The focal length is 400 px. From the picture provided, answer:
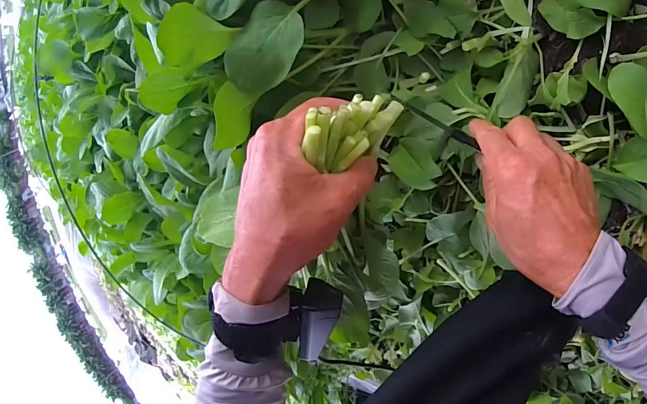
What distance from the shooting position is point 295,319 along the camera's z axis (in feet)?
0.976

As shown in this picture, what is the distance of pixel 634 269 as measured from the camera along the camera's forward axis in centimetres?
21.9

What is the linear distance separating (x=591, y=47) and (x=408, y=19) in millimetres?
187

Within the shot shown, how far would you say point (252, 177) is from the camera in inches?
10.61

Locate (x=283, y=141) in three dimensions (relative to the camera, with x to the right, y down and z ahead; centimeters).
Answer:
(-2.7, -3.9, 26.0)

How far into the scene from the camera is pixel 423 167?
43.5 cm

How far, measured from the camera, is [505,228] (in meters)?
0.262

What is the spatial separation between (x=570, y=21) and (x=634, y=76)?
73 millimetres

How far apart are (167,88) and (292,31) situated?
13.7 centimetres

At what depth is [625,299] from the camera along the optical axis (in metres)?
0.208

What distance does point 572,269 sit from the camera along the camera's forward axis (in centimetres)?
22.9

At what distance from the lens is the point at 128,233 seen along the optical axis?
0.674 meters

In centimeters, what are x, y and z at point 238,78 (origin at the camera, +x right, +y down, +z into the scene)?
(-8.1, -10.9, 35.0)

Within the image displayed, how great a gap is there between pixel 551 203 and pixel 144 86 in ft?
1.185

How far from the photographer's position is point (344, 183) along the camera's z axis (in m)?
0.272

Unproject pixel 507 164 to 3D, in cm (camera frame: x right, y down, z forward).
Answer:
(12.6, -2.7, 25.6)
